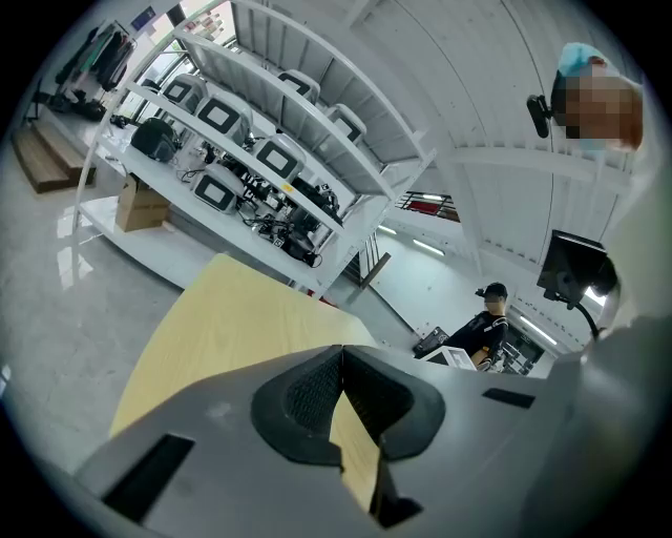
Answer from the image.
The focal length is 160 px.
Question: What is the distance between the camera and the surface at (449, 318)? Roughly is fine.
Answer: I'd estimate 361 cm.

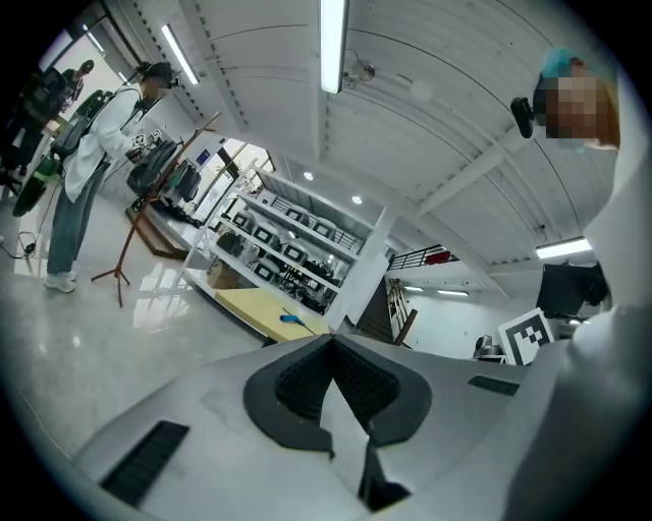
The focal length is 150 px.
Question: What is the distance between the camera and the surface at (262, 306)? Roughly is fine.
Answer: I'd estimate 79 cm.

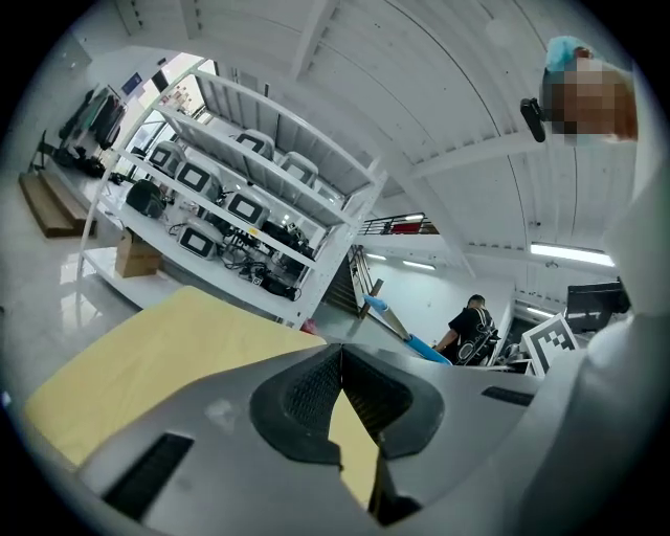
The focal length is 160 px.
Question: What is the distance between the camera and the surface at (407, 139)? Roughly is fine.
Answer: I'd estimate 158 cm.

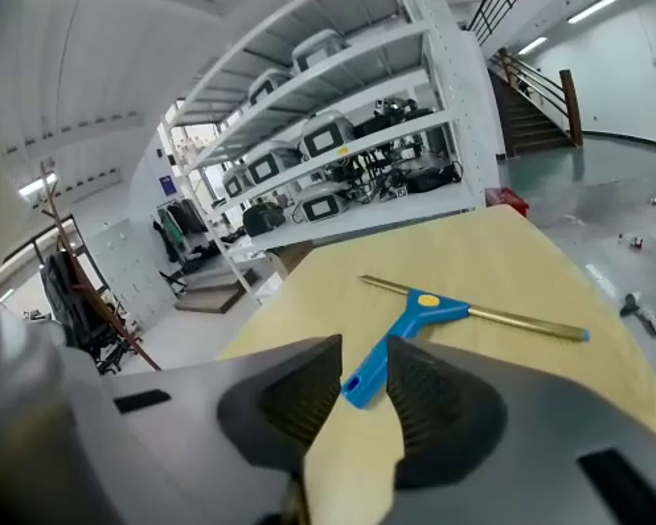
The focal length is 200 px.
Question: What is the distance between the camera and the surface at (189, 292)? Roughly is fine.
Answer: I'd estimate 344 cm.

